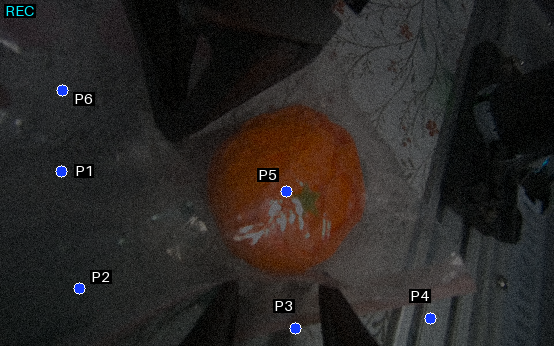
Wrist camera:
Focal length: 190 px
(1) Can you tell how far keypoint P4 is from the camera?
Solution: About 0.130 m.
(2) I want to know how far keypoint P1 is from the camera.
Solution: Roughly 0.087 m.
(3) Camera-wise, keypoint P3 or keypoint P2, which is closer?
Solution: The closer one is keypoint P2.
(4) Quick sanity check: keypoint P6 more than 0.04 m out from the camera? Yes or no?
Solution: yes
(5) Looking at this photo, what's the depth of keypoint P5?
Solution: It's roughly 0.078 m from the lens.
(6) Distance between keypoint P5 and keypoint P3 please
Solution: That's roughly 0.075 m.
